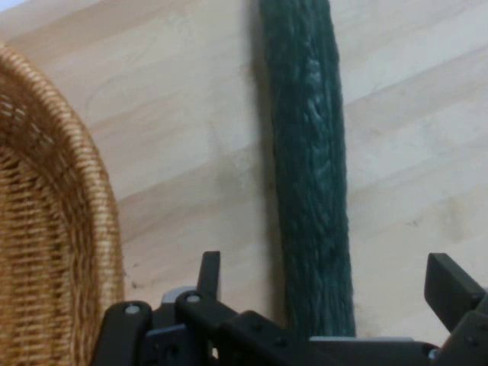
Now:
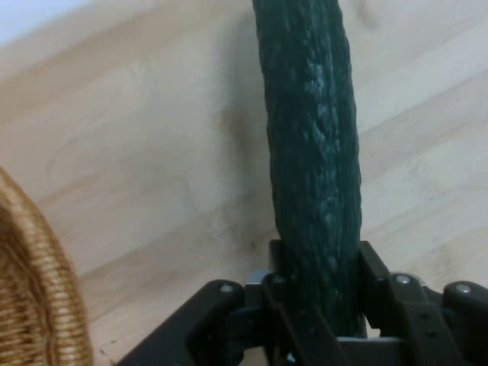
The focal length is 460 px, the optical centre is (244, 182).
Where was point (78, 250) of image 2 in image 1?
[109, 180]
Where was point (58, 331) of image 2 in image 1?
[96, 224]
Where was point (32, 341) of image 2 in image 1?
[62, 258]
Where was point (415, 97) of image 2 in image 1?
[433, 59]
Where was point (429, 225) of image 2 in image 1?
[438, 178]
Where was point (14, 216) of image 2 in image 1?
[63, 122]
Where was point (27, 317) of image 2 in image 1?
[59, 236]
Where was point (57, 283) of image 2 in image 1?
[98, 183]
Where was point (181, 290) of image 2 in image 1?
[202, 223]
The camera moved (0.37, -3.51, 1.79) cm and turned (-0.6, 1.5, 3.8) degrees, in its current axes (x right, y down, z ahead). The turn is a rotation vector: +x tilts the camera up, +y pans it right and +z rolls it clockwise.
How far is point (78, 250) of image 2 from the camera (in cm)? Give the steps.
Same point in image 1: (109, 180)
Lens distortion: small
Without the rotation = (109, 180) rotated by (0.6, -1.5, -3.8) degrees = (96, 185)
Parallax in y = 185 − 250 = -65 px
Pixels from centre = 185 − 182 = 3 px
Depth = (focal length × move down − pixels from centre × move ahead) / parallax = (460 × (-3.51) − 3 × 1.79) / (-65) = (-1614.6 − 5.37) / (-65) = -1619.97 / (-65) = 24.9 cm
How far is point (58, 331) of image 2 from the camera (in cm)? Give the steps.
Same point in image 1: (96, 224)
Lens distortion: small
Without the rotation = (96, 224) rotated by (0.6, -1.5, -3.8) degrees = (86, 230)
Parallax in y = 230 − 331 = -101 px
Pixels from centre = 230 − 182 = 48 px
Depth = (focal length × move down − pixels from centre × move ahead) / parallax = (460 × (-3.51) − 48 × 1.79) / (-101) = (-1614.6 − 85.92) / (-101) = -1700.52 / (-101) = 16.8 cm
